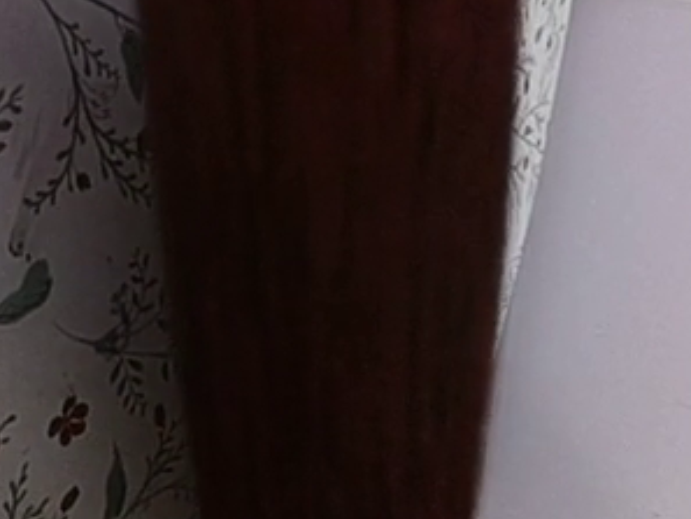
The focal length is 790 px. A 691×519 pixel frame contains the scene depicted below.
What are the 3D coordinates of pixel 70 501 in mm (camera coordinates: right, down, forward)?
(-91, 82, 247)

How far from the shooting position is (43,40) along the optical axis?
19.9 cm

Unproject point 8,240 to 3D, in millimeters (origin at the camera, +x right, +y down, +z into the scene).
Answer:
(-92, -4, 204)

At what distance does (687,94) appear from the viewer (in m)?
0.735

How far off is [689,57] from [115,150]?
0.678 m

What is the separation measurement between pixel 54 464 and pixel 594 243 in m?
0.623

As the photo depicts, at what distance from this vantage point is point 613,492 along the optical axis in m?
0.720

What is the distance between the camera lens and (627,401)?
0.726 meters

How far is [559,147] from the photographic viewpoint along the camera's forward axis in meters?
0.779

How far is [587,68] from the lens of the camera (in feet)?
2.552

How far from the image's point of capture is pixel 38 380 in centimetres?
22.5

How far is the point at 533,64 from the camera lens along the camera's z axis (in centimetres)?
65.2

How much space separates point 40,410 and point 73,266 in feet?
0.150

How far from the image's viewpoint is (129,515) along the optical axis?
278mm

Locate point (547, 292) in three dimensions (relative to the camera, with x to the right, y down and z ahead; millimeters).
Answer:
(200, 33, 767)
